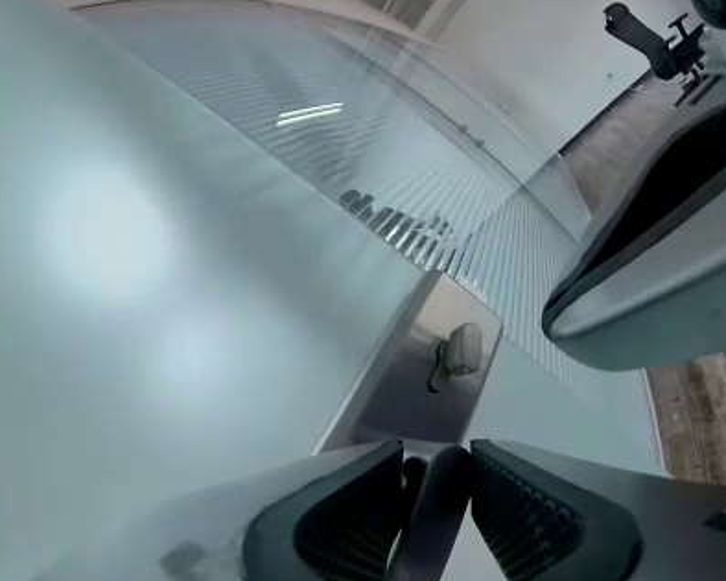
the lock plate located at (421, 375) range from camera - 131 mm
the metal door handle located at (430, 511) depth value - 85 mm
the spot at pixel (196, 332) depth (from camera) - 262 mm
range to the spot at pixel (387, 264) - 414 mm
